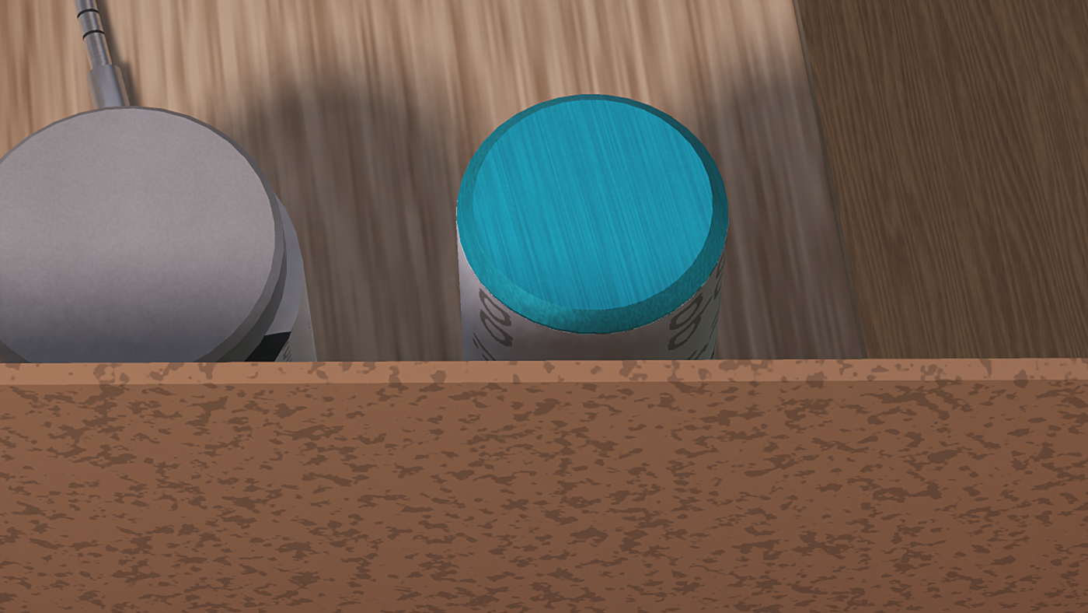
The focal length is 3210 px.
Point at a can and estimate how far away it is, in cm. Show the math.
Position in the image: (591, 236)
Edges: (457, 227), (727, 227)
Apparent size = 727 − 457 = 270 px
Actual size ≈ 6.5 cm
Distance from the camera = focal length × actual size / apparent size = 3210 × 6.5 / 270 = 77.3 cm
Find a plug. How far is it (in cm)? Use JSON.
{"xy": [99, 59], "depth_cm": 92.7}
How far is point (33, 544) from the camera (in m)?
0.717
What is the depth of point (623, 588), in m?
0.742
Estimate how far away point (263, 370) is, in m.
0.646
